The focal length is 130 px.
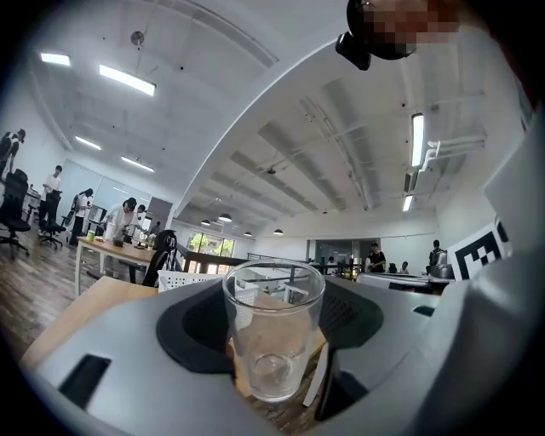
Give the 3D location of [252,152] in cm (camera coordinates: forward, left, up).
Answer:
(360.6, 55.4, 189.2)

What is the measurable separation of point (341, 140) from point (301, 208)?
4952mm

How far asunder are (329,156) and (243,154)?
2528mm

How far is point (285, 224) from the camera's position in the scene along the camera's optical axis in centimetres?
829.8

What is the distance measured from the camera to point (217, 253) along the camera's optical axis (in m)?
7.234

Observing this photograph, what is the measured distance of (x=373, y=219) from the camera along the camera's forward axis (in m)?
4.942

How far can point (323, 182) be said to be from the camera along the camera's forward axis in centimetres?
440.7

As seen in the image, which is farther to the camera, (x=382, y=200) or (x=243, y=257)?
(x=243, y=257)

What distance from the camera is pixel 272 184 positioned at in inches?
194.31

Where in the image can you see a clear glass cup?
(272, 328)

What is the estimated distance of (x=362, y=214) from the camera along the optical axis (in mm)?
5363

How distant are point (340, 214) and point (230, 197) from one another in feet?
18.949

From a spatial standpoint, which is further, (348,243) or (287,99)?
(348,243)

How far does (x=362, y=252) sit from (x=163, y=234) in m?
7.279

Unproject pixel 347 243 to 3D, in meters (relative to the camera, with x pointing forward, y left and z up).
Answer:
(6.033, -4.017, -1.484)

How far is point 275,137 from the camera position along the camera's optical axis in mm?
2899

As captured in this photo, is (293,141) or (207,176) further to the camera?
(293,141)

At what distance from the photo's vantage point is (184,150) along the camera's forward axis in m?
3.514
